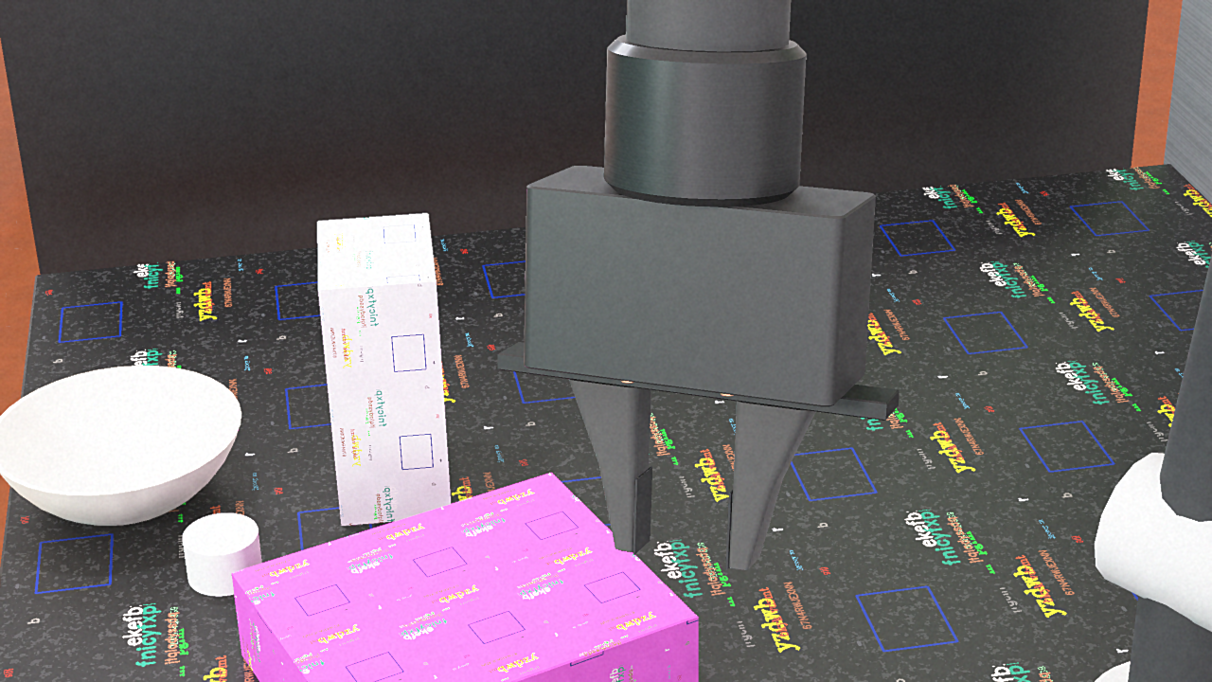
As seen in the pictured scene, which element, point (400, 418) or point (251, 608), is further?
point (400, 418)

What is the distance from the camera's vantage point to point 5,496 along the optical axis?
3.045m

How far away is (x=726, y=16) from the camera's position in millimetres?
641

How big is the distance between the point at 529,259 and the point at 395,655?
1.378 feet

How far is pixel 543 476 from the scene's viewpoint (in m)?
1.196

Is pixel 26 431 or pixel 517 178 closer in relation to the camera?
pixel 26 431

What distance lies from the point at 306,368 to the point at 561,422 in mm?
190

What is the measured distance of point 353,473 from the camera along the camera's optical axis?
4.063ft

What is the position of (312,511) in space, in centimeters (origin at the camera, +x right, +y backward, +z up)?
(-17.7, -127.0, -10.3)

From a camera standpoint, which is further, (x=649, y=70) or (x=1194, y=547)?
(x=1194, y=547)

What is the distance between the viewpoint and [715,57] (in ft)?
2.100

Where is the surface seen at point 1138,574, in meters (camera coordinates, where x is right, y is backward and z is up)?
(0.248, -0.983, -0.109)

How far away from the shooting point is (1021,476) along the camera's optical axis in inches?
50.70

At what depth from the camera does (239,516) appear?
1.216 m

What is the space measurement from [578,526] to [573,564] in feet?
0.118

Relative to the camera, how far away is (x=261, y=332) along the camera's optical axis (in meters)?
1.470

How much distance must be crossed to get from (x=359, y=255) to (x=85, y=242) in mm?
534
